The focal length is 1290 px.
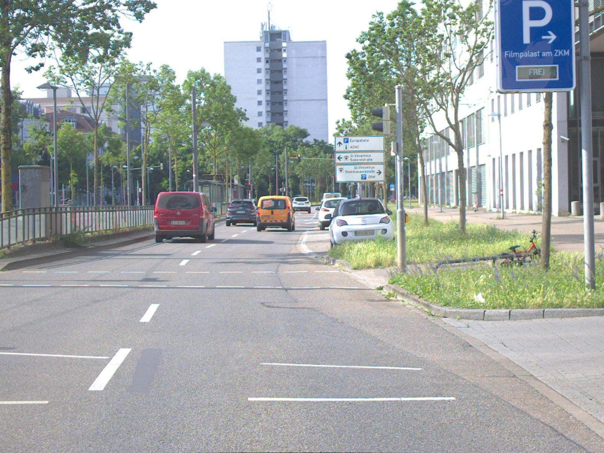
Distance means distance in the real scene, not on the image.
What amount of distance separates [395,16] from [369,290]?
13.4 metres

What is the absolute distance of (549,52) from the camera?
55.9 feet

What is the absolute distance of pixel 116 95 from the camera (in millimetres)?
47371

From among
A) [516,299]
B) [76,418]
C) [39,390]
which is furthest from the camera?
[516,299]

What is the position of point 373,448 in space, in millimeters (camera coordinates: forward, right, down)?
(7974, 442, 1359)

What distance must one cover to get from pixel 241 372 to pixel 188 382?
0.79 m

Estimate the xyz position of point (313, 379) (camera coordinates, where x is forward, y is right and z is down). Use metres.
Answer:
(11.28, 0.10, 1.32)

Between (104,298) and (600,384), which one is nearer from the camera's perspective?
(600,384)

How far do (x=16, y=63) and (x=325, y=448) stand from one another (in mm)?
25569

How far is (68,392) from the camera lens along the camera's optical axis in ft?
33.8

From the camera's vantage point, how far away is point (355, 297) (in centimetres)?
2102

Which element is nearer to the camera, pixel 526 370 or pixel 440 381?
pixel 440 381

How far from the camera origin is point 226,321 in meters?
16.8

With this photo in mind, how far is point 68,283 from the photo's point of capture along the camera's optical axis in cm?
2370

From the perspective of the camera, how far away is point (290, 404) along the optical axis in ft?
32.2

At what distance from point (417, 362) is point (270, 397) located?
2.66 meters

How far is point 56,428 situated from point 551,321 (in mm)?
8699

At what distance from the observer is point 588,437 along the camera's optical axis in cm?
849

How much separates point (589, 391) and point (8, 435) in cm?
482

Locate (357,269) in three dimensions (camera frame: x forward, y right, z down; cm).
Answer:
(2741, 117, 91)

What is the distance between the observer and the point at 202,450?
791cm

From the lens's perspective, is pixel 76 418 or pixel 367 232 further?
pixel 367 232

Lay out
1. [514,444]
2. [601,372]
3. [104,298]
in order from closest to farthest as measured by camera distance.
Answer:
[514,444], [601,372], [104,298]
